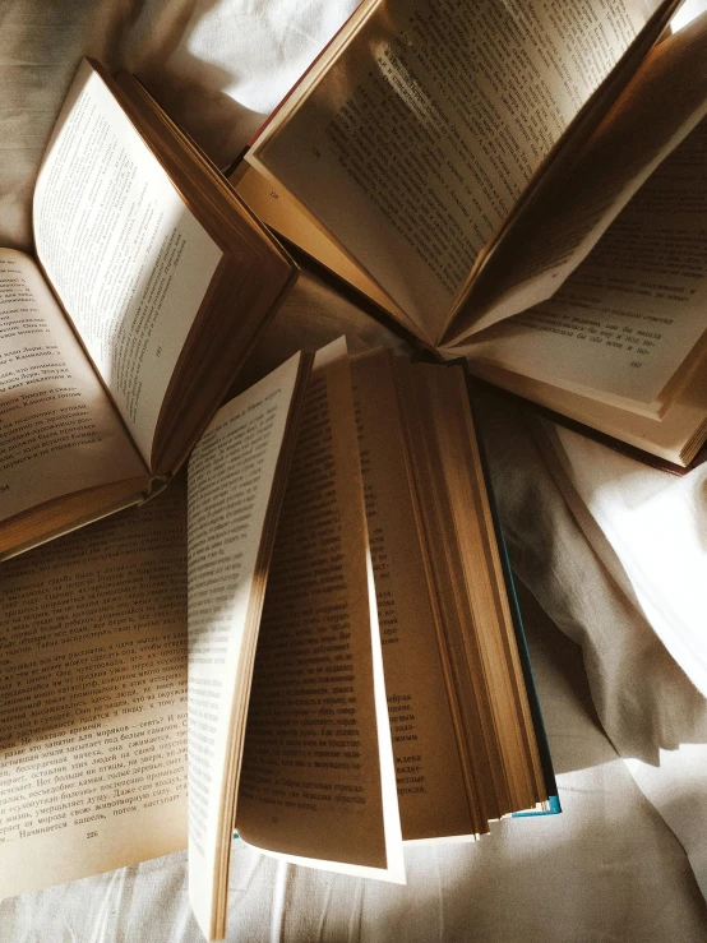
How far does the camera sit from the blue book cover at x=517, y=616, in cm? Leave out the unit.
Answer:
37.1
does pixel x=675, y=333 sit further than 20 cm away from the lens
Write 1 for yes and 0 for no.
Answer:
1
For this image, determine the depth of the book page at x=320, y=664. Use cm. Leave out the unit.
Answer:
33.6
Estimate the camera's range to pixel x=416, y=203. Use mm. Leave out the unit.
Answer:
373
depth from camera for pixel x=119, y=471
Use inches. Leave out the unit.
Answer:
14.9
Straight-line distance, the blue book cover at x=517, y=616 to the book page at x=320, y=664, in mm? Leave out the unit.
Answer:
90
